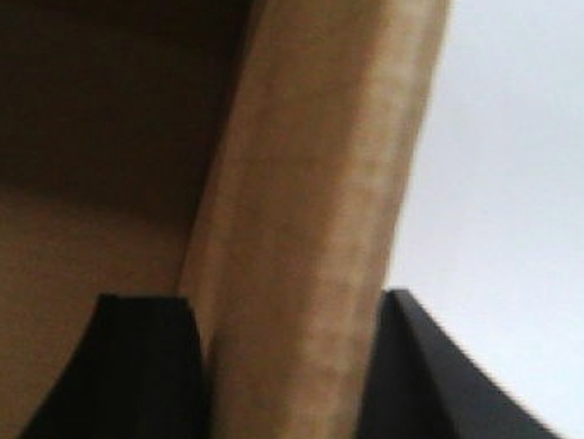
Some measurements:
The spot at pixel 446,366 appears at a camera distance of 8.9cm.
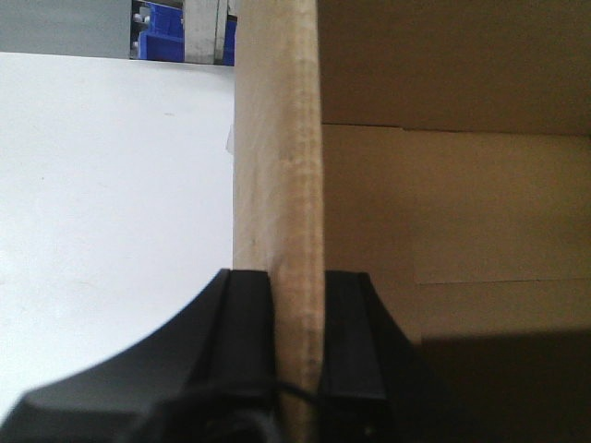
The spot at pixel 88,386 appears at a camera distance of 6.3cm.
